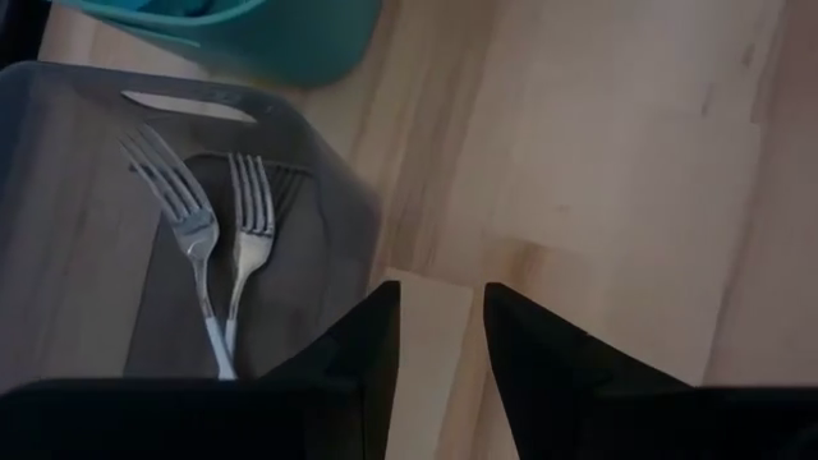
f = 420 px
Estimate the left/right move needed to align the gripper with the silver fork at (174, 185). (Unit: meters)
left 0.132

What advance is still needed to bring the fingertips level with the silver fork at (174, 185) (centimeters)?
11.0

